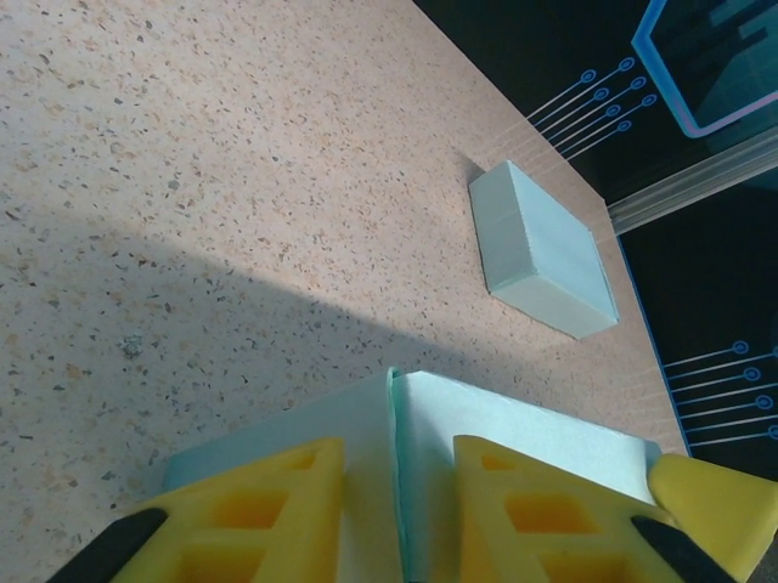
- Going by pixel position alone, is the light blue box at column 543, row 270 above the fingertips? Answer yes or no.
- Yes.
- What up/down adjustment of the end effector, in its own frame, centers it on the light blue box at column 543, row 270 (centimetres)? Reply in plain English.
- The up/down offset of the light blue box at column 543, row 270 from the tool axis, in the tool frame, is 6.8 cm down.
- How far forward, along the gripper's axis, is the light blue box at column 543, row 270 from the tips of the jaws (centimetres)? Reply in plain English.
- Projected onto the approach axis, the distance from the fingertips to the light blue box at column 543, row 270 comes to 24.4 cm.
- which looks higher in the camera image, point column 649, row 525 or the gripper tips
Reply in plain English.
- The gripper tips are higher in the camera image.
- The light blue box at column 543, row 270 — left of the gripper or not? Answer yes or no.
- No
